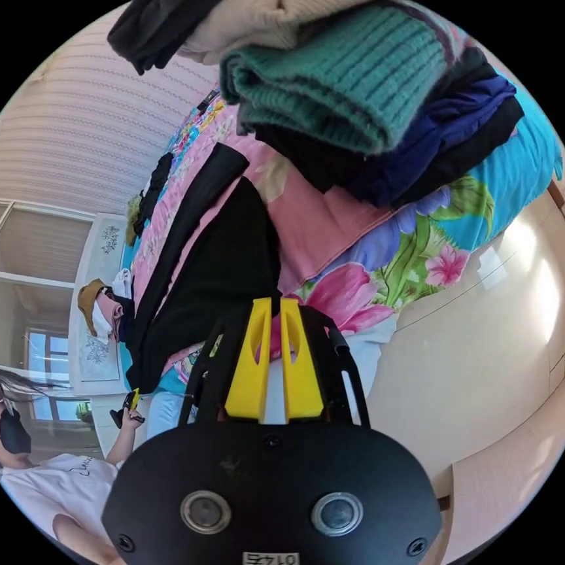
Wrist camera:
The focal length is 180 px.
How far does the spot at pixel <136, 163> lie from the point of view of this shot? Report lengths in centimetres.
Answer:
~116.7 centimetres
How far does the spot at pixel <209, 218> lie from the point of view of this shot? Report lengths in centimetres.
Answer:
~31.8 centimetres
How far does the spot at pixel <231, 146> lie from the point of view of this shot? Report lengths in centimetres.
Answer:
~35.2 centimetres
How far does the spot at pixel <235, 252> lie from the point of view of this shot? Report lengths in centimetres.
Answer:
~26.1 centimetres
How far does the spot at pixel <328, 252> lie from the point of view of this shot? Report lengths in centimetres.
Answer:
~18.5 centimetres
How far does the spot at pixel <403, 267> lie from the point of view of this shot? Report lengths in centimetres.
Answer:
~16.7 centimetres
